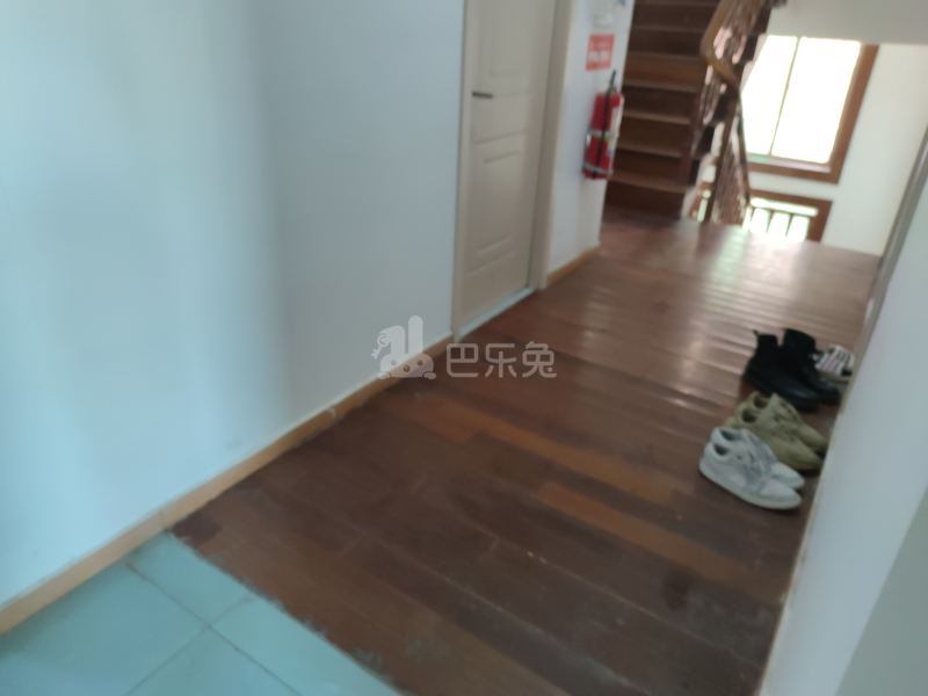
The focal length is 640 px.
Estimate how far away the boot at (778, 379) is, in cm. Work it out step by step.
Edge pixels: (754, 331), (810, 412)
Actual span parallel to the image plane ≈ 34.1 cm
Span in pixels = √((810 - 754)² + (412 - 331)²) = 98 px
Distance = focal length · actual span / span in pixels = 640 · 34.1 / 98 = 222.7 cm
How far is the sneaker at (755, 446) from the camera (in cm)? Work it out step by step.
Edge pixels: (714, 428), (805, 482)
Actual span parallel to the image plane ≈ 33.3 cm
Span in pixels = √((805 - 714)² + (482 - 428)²) = 106 px
Distance = focal length · actual span / span in pixels = 640 · 33.3 / 106 = 201.1 cm
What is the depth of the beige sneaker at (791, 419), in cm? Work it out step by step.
Edge pixels: (750, 394), (828, 443)
Actual span parallel to the image plane ≈ 31.5 cm
Span in pixels = √((828 - 750)² + (443 - 394)²) = 92 px
Distance = focal length · actual span / span in pixels = 640 · 31.5 / 92 = 219.1 cm
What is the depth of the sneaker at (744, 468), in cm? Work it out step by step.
Edge pixels: (706, 442), (802, 499)
Actual span parallel to the image plane ≈ 33.7 cm
Span in pixels = √((802 - 706)² + (499 - 442)²) = 112 px
Distance = focal length · actual span / span in pixels = 640 · 33.7 / 112 = 192.6 cm
